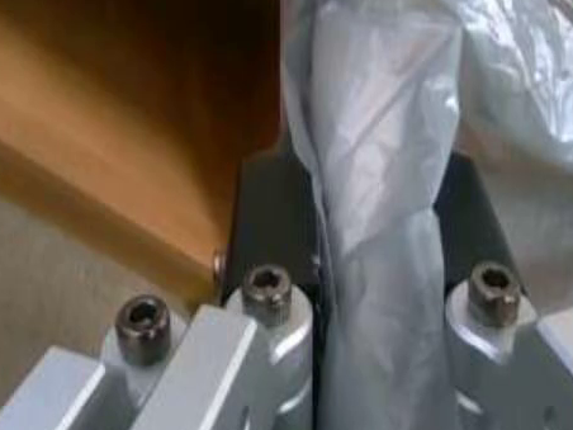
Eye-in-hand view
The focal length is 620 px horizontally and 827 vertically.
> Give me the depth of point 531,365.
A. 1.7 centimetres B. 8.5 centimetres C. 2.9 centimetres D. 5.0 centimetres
B. 8.5 centimetres
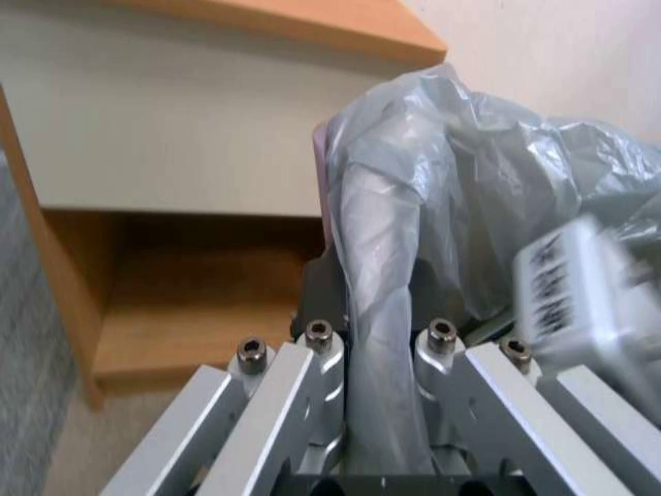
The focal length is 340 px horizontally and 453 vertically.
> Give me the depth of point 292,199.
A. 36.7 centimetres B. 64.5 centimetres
A. 36.7 centimetres
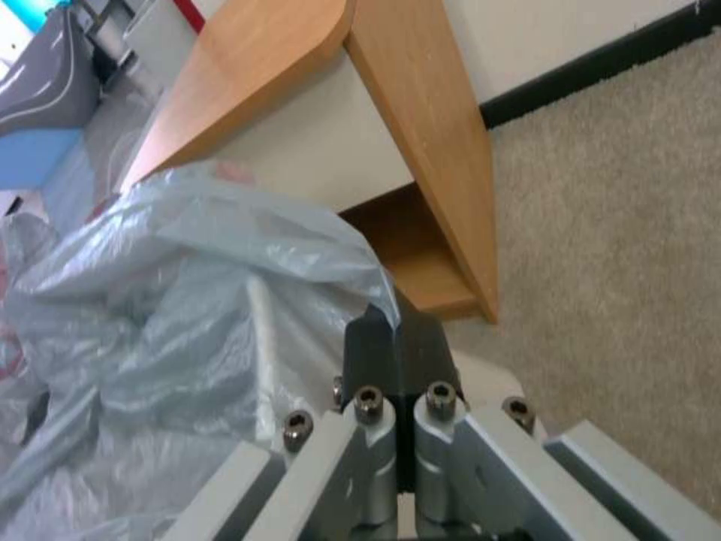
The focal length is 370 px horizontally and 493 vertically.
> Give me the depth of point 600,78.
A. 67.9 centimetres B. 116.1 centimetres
A. 67.9 centimetres
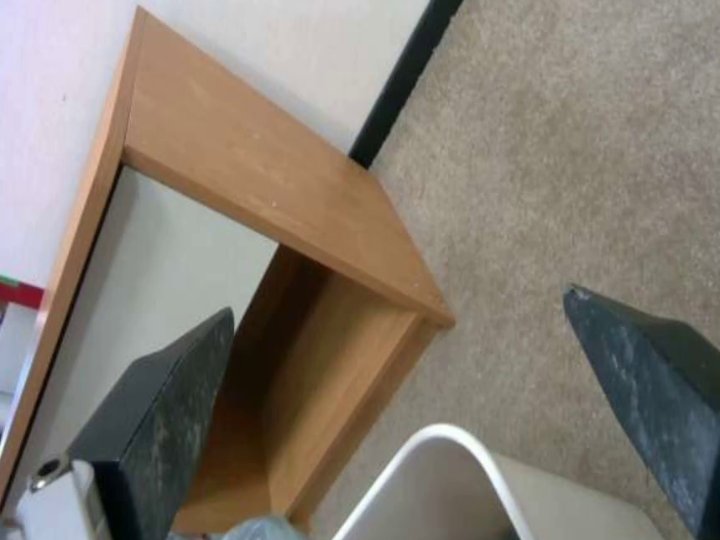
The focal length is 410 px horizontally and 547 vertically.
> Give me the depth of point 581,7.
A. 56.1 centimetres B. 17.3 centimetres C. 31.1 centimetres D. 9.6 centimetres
A. 56.1 centimetres
